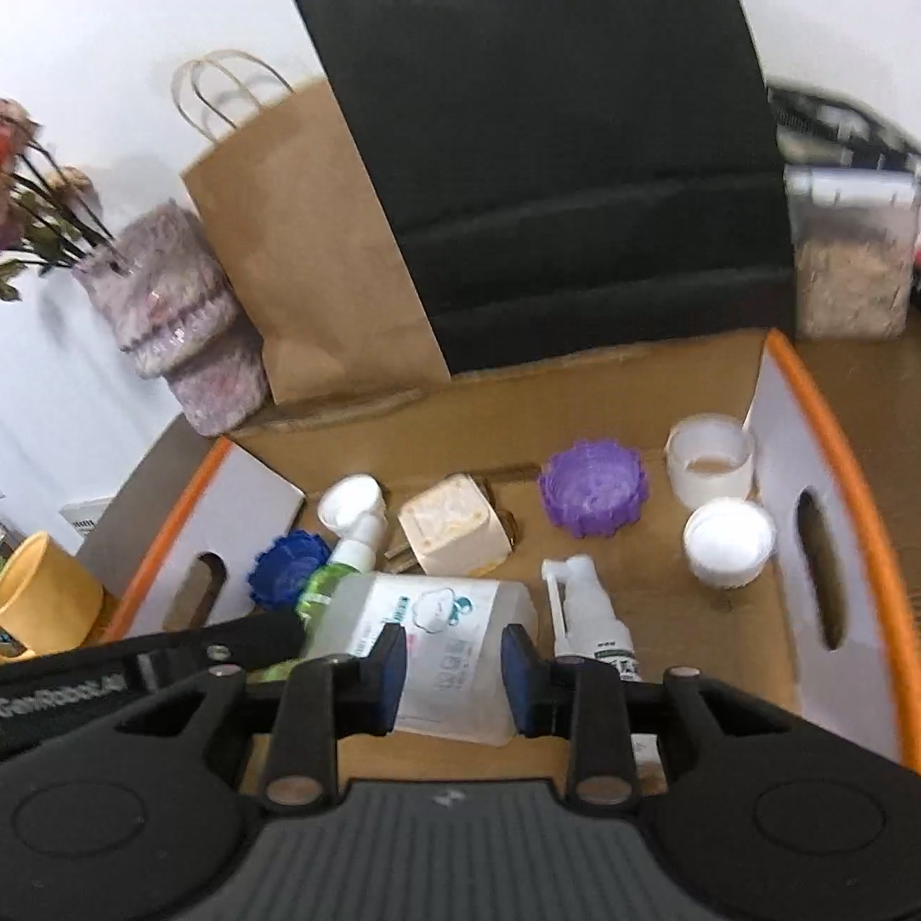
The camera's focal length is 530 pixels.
Viewed upside down, would the yellow mug look lower in the photo than the grain jar?
A) yes
B) no
B)
Which side edge of the image does the yellow mug manage to be nearer to than the cream cube seen at [455, 535], left or right?
A) right
B) left
B)
Relative to the white spray bottle seen at [589, 624], does the yellow mug belong to the foreground or the background of the shot?
A) the foreground
B) the background
B)
With a gradient filter shading the lower part of the frame, which of the grain jar or the white spray bottle seen at [589, 624] receives heavier shading?
A) the white spray bottle
B) the grain jar
A)
In a horizontally mirrored copy of this shot, the grain jar sits on which side of the white spray bottle seen at [589, 624], left or right?
A) right
B) left
B)
Moving straight from the camera at a steady speed, which of the white spray bottle seen at [589, 624] or the yellow mug would be reached later?
A) the yellow mug
B) the white spray bottle
A)
